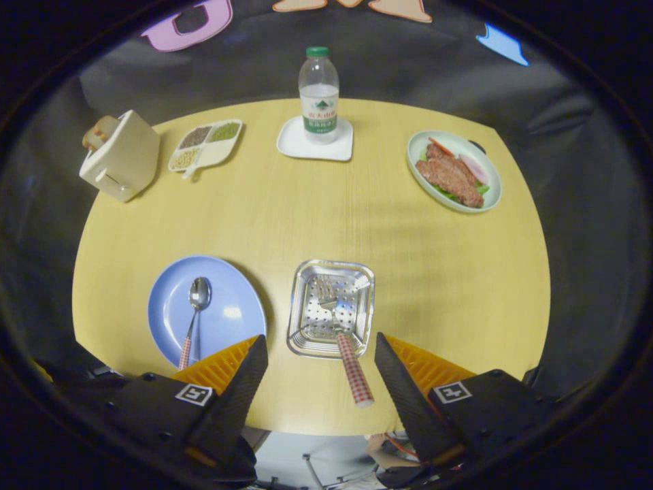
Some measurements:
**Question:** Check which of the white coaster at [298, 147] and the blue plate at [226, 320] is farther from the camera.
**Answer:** the white coaster

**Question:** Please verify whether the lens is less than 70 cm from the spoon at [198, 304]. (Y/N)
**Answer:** Y

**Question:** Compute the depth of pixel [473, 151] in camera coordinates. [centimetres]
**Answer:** around 34.3 cm

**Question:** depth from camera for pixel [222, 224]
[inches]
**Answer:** around 13.2 in

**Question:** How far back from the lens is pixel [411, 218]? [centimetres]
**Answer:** around 32.8 cm

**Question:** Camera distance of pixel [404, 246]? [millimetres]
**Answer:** around 315 mm

